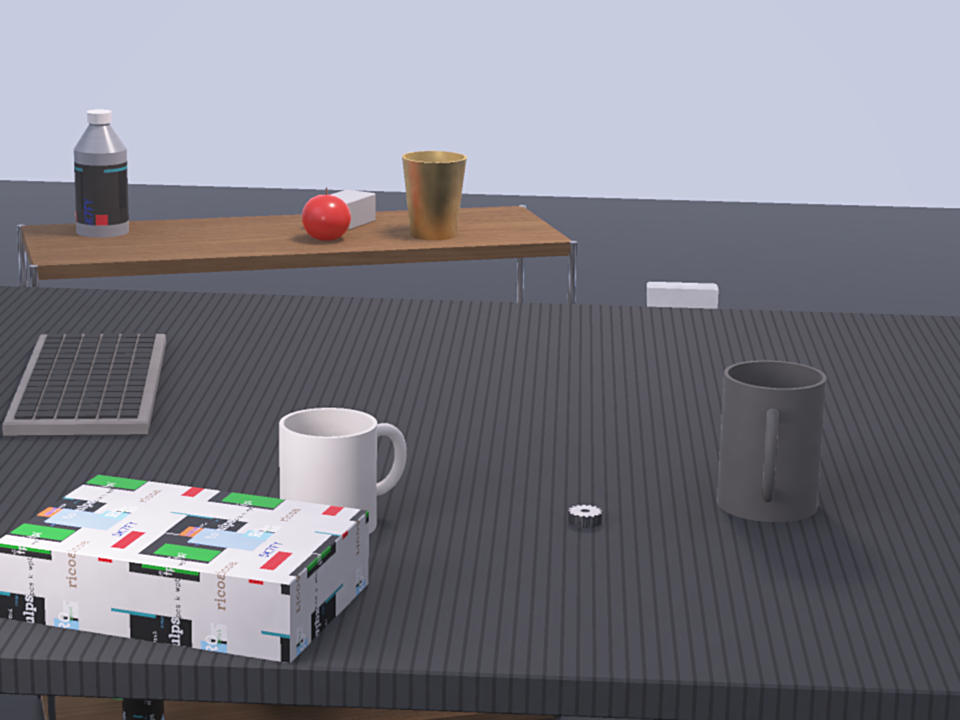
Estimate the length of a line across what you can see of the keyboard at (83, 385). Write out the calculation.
Real size ≈ 13.1 cm
Opposite edges: (19, 385), (157, 385)
Size in pixels = 157 - 19 = 138 px
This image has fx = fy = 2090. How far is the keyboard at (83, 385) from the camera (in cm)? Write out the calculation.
Distance = focal length × real size / size in pixels = 2090 × 13.1 / 138 = 198.4 cm
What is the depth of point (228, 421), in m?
1.95
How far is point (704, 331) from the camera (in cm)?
229.2
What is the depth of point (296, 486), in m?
1.65
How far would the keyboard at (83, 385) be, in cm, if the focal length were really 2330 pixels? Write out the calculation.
Distance = focal length × real size / size in pixels = 2330 × 13.1 / 138 = 221.2 cm
